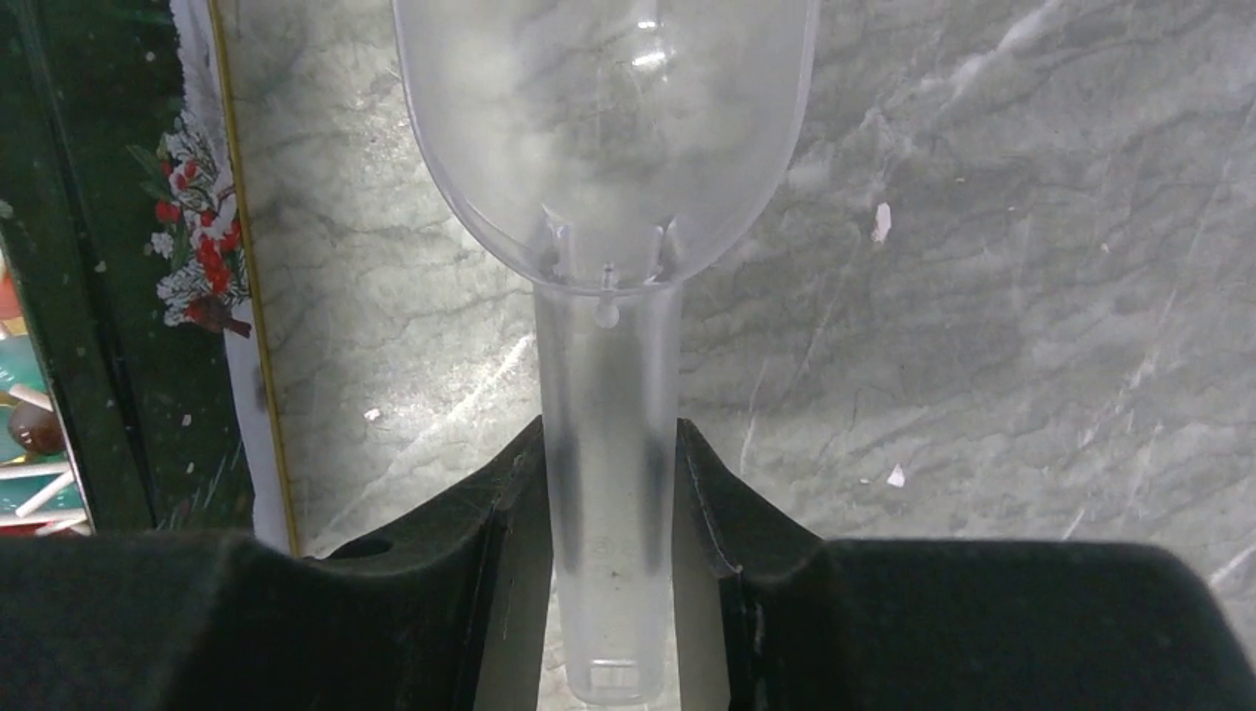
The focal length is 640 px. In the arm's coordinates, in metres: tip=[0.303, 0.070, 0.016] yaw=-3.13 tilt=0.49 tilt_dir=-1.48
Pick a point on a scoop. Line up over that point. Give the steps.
Scoop: pixel (608, 110)
Where the gripper would land: (614, 433)
Offset right in the picture ≈ 0.000 m
Offset up in the picture ≈ 0.070 m
Picture right, in the arm's axes = (cos(yaw), sin(yaw)) = (cos(-3.13), sin(-3.13)) = (-1.000, -0.012)
Picture up, in the arm's axes = (-sin(yaw), cos(yaw)) = (0.012, -1.000)
Move = offset right × picture right + offset up × picture up = 0.000 × (-1.000, -0.012) + 0.070 × (0.012, -1.000) = (0.001, -0.070) m
New position = tip + move = (0.303, 0.070) + (0.001, -0.070) = (0.304, 0.000) m
Distance to move = √(0.001² + (-0.070)²) = 0.070 m
Lined up already (within 0.02 m)? 0.070 ≥ 0.02, so no
